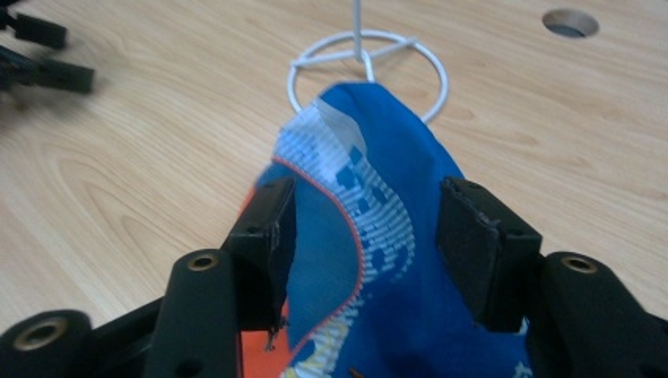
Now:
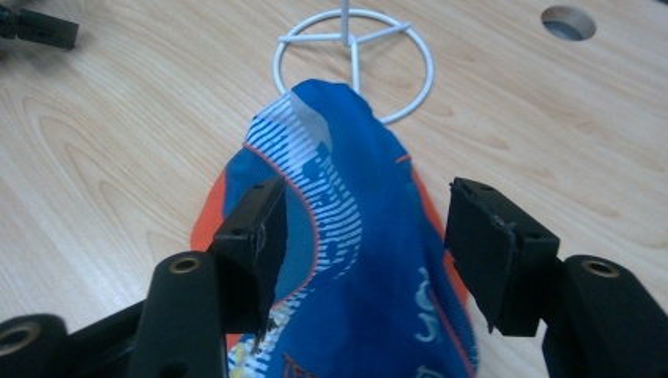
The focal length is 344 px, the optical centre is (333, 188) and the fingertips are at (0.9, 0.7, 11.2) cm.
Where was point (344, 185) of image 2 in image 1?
[385, 184]
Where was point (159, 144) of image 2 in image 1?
[181, 174]
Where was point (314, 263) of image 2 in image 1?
[360, 275]
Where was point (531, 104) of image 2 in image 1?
[551, 100]
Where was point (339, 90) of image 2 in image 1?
[371, 90]
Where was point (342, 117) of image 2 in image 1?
[375, 117]
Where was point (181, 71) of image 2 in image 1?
[197, 104]
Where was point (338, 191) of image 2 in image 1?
[378, 192]
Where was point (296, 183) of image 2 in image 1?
[332, 192]
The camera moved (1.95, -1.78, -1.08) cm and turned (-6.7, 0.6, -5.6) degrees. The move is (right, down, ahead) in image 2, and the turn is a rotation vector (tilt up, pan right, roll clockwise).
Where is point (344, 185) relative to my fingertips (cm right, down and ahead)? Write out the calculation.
Same point in image 1: (385, 184)
Lens distortion: small
Without the rotation = (385, 184) rotated by (6.7, -0.6, 5.6) degrees = (384, 149)
Parallax in x = 384 − 344 = 40 px
Pixels from centre = 384 − 333 = 51 px
Depth = (focal length × move right − pixels from centre × move ahead) ÷ parallax = (344 × 1.95 − 51 × (-1.08)) ÷ 40 = (670.8 − (-55.08)) ÷ 40 = 725.88 ÷ 40 = 18.1 cm
Right of the camera = (x − centre x) × depth ÷ focal length = (344 − 333) × 18.1 ÷ 344 = 0.6 cm
Down from the camera = (y − centre y) × depth ÷ focal length = (185 − 188) × 18.1 ÷ 344 = -0.2 cm
Offset = (right, down, depth) − fingertips = (0.6, -0.2, 18.1) − (0.9, 0.7, 11.2) = (-0.3, -0.9, 6.9) cm
If I closed now, would that point be between the fingertips? no
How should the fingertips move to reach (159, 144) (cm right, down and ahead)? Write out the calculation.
Same point in image 1: (181, 174)
Lens distortion: small
Without the rotation = (181, 174) rotated by (6.7, -0.6, 5.6) degrees = (179, 118)
Parallax in y = 118 − 144 = -26 px
Pixels from centre = 118 − 188 = -70 px
Depth = (focal length × move down − pixels from centre × move ahead) ÷ parallax = (344 × (-1.78) − (-70) × (-1.08)) ÷ (-26) = (-612.32 − 75.6) ÷ (-26) = -687.92 ÷ (-26) = 26.5 cm
Right of the camera = (x − centre x) × depth ÷ focal length = (159 − 333) × 26.5 ÷ 344 = -13.4 cm
Down from the camera = (y − centre y) × depth ÷ focal length = (144 − 188) × 26.5 ÷ 344 = -3.4 cm
Offset = (right, down, depth) − fingertips = (-13.4, -3.4, 26.5) − (0.9, 0.7, 11.2) = (-14.3, -4.1, 15.3) cm
If I closed now, would that point be between the fingertips? no
